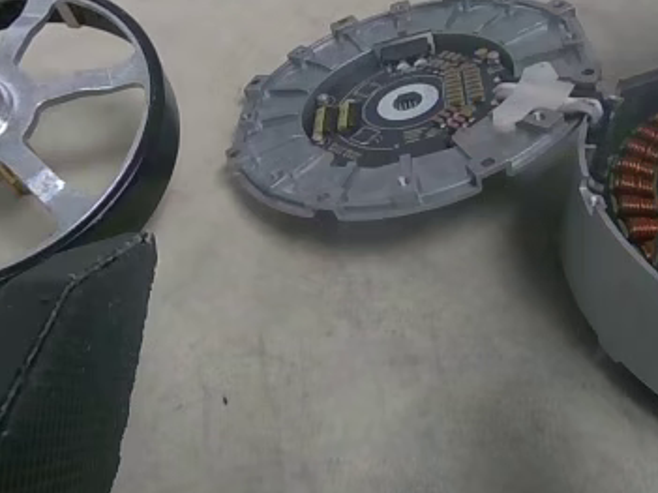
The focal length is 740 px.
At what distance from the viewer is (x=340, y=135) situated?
16.8cm

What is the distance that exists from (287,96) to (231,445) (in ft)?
0.280

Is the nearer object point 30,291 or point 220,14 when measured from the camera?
point 30,291

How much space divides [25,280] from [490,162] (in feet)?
0.316

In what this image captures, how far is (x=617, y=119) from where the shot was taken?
0.148 meters

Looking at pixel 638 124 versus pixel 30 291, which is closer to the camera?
pixel 30 291

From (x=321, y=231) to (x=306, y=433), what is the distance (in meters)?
0.048

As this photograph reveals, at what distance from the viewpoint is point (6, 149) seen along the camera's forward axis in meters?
0.163

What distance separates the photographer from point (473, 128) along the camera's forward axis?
6.11 inches

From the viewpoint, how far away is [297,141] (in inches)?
6.70

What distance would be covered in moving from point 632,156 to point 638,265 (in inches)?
1.19

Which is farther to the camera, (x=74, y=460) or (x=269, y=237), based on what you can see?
(x=269, y=237)

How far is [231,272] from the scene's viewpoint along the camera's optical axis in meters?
0.162

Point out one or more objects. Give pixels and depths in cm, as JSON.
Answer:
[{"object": "dull grey notched lid", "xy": [418, 104], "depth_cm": 16.8}]

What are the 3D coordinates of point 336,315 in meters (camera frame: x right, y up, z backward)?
(0.002, -0.014, -0.153)

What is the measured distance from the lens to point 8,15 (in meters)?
0.187

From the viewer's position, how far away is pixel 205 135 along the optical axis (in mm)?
188

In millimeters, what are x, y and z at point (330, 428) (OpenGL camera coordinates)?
(0, -33, -138)
